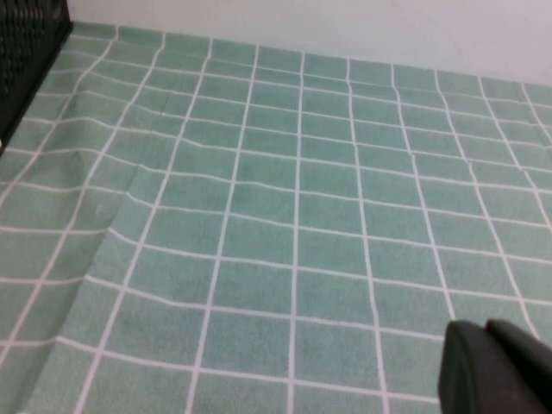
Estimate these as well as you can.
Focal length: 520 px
I want to know how far the spot at [460, 15] is from the camera. (in inches) Return JSON.

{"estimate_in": 20.1}

How far away does the spot at [410, 322] sit from the point where this was shot in inches? Return JSON.

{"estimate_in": 12.0}

Tell which is farther away: the spot at [542, 205] or the spot at [290, 232]. Return JSON.

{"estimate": "spot at [542, 205]"}

How far away from the viewer does the spot at [264, 367] sit in inches? Return JSON.

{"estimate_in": 10.5}

How far do you reckon the spot at [410, 322] is from the spot at [29, 214] in inches? Return JSON.

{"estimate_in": 9.4}

